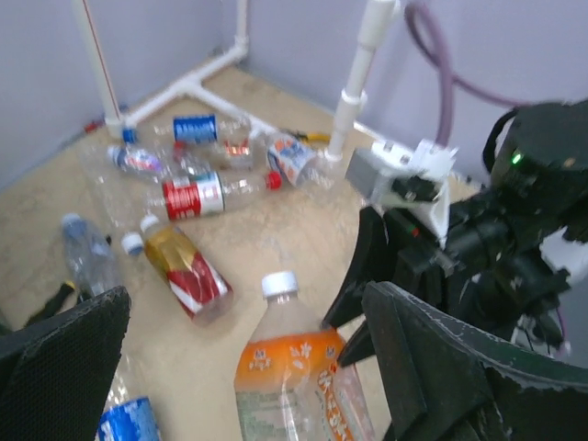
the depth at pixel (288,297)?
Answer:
32.2 cm
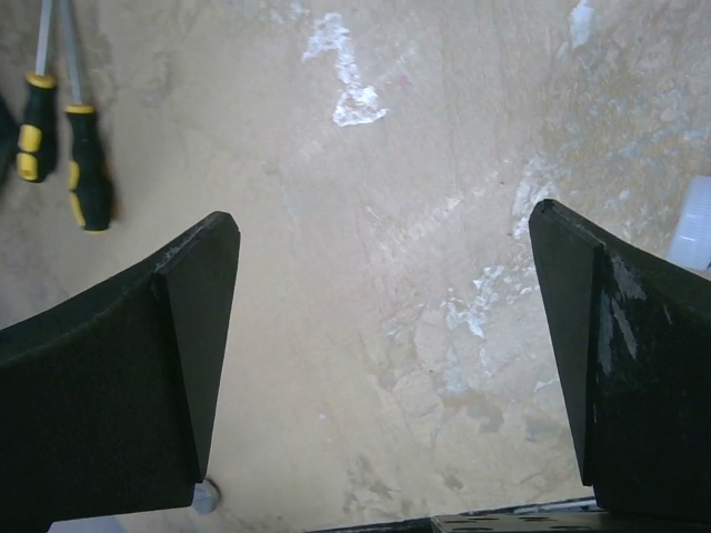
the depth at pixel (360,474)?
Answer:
30.5 cm
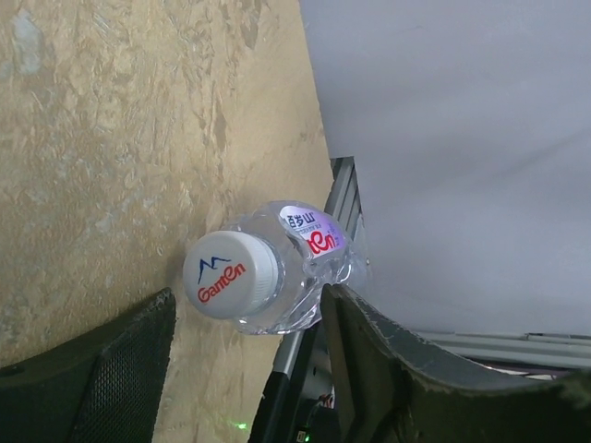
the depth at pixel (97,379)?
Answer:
7.3 cm
